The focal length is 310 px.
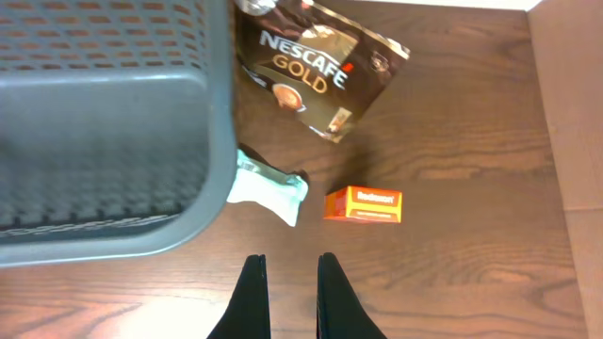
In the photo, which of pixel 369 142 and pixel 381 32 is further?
pixel 381 32

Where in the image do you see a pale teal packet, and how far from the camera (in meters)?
(268, 188), 0.465 meters

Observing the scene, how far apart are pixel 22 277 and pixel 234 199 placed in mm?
320

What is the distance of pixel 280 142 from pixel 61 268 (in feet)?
1.24

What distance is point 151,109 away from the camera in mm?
474

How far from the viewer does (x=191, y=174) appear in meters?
0.46

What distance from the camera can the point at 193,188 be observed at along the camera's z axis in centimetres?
45.9

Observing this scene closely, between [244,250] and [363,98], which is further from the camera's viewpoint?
[244,250]

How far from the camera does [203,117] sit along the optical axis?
18.91 inches

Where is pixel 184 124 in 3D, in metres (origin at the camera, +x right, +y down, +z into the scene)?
(-0.178, -0.068, 0.476)

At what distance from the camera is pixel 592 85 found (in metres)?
0.50

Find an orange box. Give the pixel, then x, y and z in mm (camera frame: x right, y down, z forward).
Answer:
(364, 203), at (78, 43, 367)

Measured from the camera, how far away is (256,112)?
52.3 centimetres

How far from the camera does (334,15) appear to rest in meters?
0.34

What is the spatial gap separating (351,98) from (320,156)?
14.5 cm

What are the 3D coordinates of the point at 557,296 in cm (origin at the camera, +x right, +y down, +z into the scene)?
(44.7, 22.1, 52.3)

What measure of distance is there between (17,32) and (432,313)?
2.327 ft

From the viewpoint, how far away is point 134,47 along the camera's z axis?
1.365ft

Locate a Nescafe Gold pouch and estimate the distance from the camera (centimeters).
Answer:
(316, 65), 40.2 centimeters

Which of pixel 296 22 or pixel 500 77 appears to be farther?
pixel 500 77
